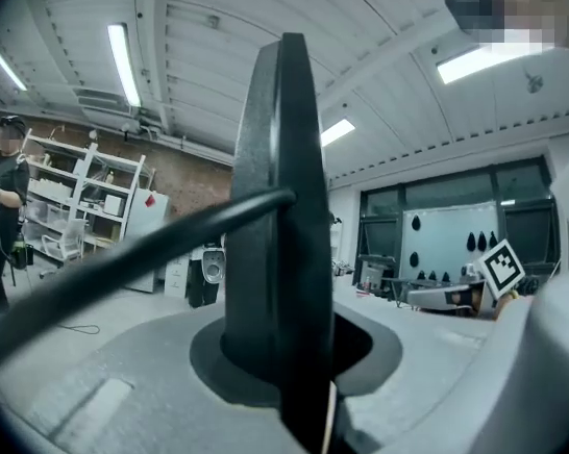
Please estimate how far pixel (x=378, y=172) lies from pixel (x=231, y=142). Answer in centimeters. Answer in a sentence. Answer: The Euclidean distance from pixel (x=378, y=172) to pixel (x=231, y=142) measures 294.8 cm.
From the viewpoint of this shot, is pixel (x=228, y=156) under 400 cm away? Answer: yes
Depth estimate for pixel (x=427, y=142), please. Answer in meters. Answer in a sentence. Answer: Seen from the camera, pixel (x=427, y=142) lies at a depth of 1.655 m.
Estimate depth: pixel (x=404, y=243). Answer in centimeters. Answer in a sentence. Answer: In camera coordinates, pixel (x=404, y=243) has a depth of 245.7 cm.
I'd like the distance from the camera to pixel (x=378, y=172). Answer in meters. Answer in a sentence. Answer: In camera coordinates, pixel (x=378, y=172) has a depth of 2.626 m.
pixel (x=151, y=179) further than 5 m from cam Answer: no
